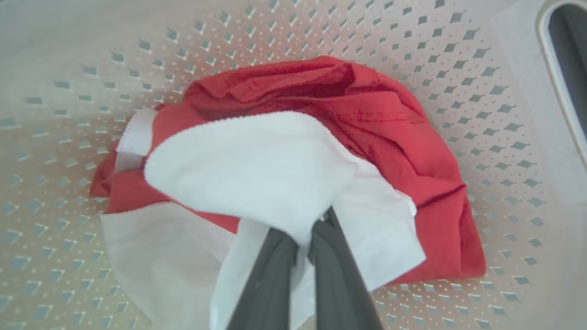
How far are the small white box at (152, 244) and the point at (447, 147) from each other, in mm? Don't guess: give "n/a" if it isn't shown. n/a
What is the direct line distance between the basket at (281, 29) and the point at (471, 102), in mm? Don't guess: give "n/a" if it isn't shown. approximately 133 mm
